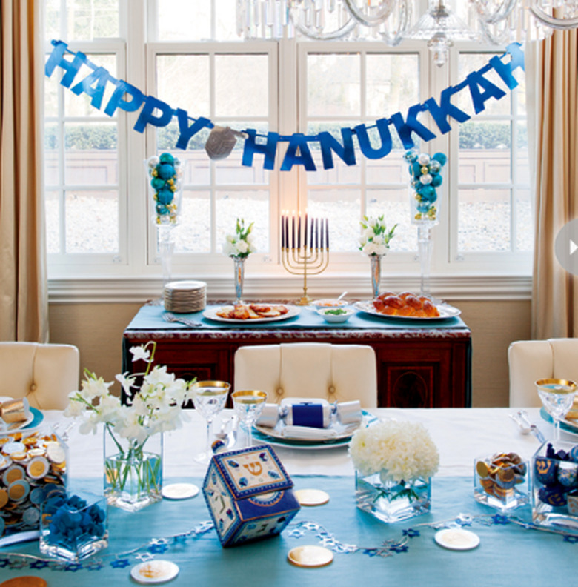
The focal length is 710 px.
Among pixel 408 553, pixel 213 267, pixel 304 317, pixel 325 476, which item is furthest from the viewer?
pixel 213 267

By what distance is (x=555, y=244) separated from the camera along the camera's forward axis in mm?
3125

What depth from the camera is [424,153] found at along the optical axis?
3279 millimetres

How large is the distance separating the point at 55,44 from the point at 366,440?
2.57 meters

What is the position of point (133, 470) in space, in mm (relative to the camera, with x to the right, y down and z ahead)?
(-264, 299, 1208)

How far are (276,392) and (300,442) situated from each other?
51 centimetres

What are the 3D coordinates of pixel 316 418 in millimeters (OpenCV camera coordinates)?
(58, 267, 1528)

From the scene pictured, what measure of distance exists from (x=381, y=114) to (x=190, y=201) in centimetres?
97

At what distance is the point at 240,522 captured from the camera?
1.02 m

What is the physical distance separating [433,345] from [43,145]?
1830 millimetres

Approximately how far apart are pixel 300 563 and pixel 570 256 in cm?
252

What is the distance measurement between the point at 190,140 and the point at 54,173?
64 centimetres

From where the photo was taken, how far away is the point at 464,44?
10.6ft

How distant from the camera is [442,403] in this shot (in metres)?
2.62

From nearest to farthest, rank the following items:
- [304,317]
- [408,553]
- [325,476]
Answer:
[408,553] < [325,476] < [304,317]

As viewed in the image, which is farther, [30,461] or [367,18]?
[367,18]

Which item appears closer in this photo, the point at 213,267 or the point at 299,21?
the point at 299,21

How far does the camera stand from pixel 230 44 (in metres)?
3.23

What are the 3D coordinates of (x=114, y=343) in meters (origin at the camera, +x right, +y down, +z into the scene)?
(-0.80, 0.23, 3.25)

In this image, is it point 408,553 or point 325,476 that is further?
point 325,476

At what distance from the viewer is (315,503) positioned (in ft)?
3.95

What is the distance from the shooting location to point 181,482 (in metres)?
1.31

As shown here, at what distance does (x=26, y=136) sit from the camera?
3.02 metres
